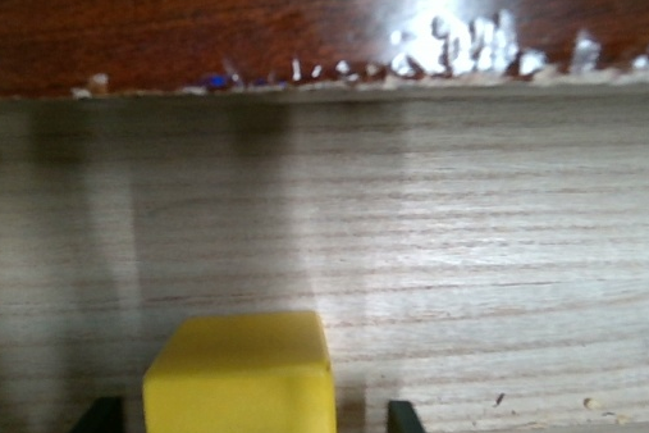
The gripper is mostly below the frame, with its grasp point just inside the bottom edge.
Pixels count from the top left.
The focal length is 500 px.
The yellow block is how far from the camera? About 5 inches.
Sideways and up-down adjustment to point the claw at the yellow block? Left: 0 inches, up: 1 inch.
